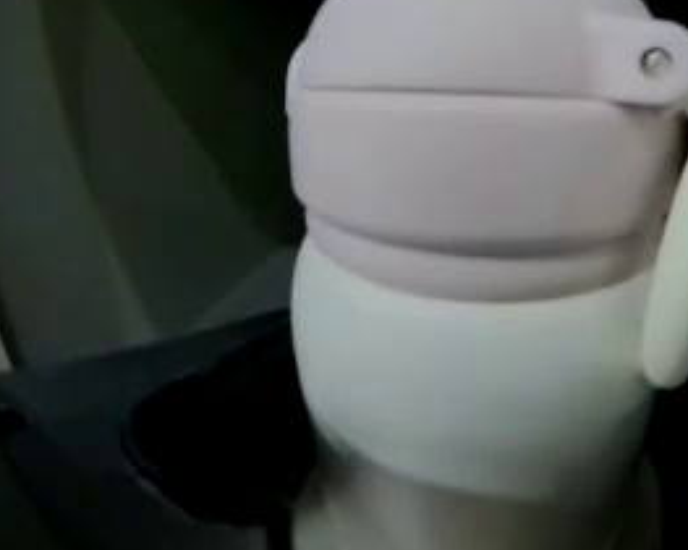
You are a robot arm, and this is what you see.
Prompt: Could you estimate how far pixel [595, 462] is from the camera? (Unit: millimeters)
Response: Roughly 69 millimeters from the viewpoint.

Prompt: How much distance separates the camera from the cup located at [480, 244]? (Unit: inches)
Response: Approximately 2.2 inches.

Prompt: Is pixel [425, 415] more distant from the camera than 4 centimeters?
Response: yep

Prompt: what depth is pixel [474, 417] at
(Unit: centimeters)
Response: Looks like 6.6 centimeters.

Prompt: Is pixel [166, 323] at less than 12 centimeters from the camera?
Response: nope

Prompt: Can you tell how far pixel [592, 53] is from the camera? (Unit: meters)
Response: Looks like 0.039 meters.

